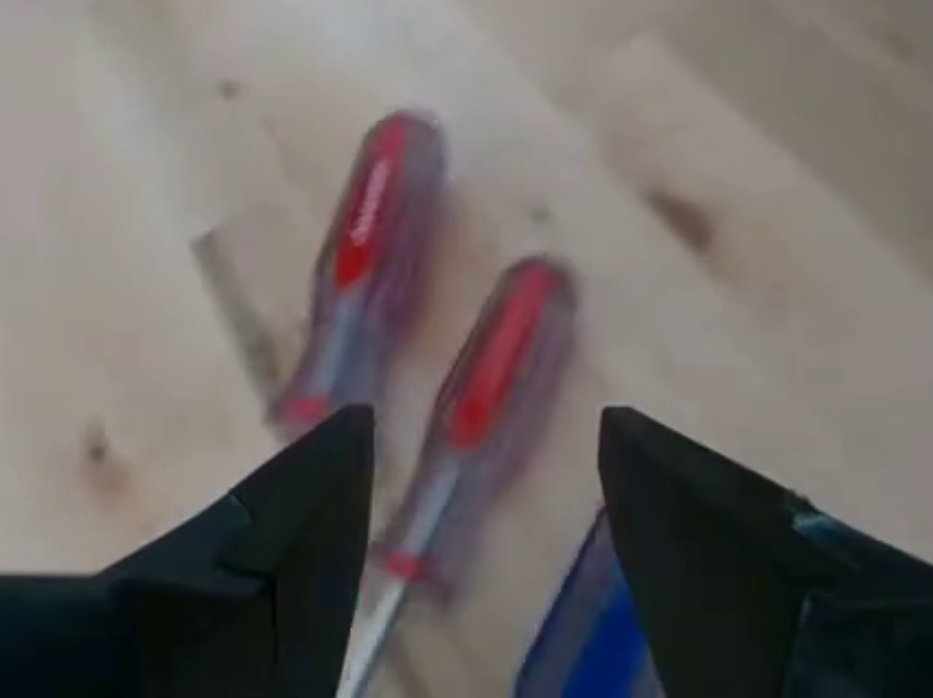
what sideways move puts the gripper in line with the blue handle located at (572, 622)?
Right 2.1 centimeters.
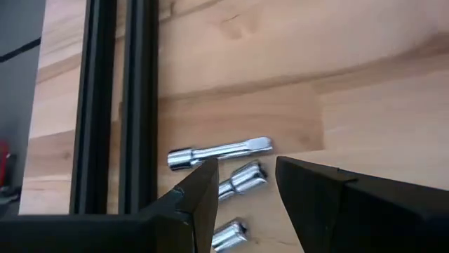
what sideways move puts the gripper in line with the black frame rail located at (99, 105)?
Left 12.6 centimeters.
